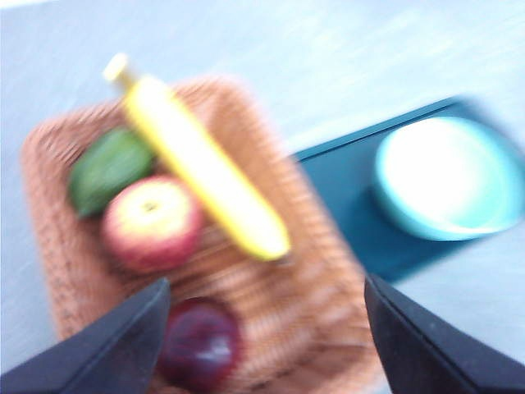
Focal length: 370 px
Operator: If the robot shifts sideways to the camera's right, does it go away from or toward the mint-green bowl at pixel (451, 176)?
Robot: toward
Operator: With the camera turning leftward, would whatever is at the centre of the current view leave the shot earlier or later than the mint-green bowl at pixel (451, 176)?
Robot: later
